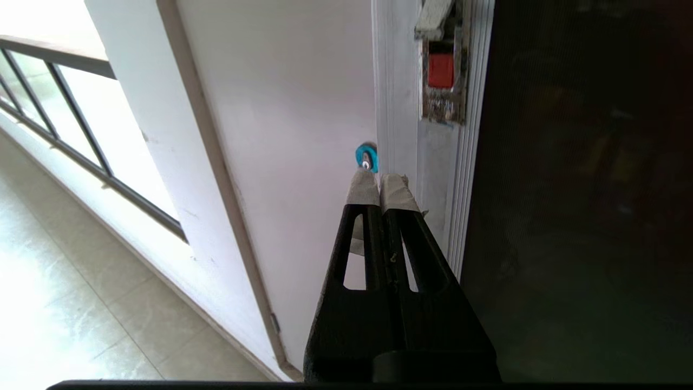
Q: Work out how far the spot at pixel column 157, row 106 is from the camera's viewpoint. Answer in centimeters. Roughly is fine.
A: Approximately 94 cm.
Q: Between the spot at pixel column 54, row 184 and the spot at pixel column 102, row 207, which is at greater depth?
A: Farther: the spot at pixel column 54, row 184
Q: depth of the spot at pixel column 289, row 141
Answer in centimeters. Roughly is fine.
A: 68 cm, roughly.
Q: What distance is the spot at pixel column 102, row 125 from the camera at? Answer in centimeters. Roughly is fine.
A: I'd estimate 169 cm.
Q: Find the distance between the spot at pixel column 100, row 164 and the camera. Answer in centimeters. Roughly is fine.
A: Approximately 198 cm.
